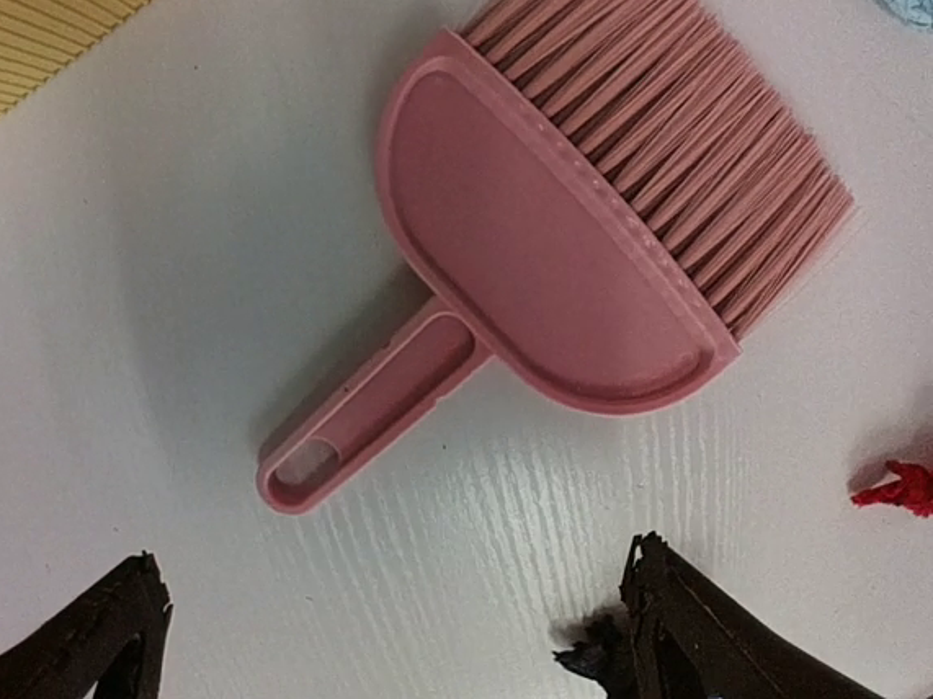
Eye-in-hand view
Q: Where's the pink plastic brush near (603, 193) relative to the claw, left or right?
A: right
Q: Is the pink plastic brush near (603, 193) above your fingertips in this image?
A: yes
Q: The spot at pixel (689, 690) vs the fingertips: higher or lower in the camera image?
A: lower
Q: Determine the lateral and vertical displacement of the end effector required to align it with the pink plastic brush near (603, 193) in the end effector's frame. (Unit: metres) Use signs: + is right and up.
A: [0.055, 0.054]
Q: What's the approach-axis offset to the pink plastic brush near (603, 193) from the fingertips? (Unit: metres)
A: 0.074
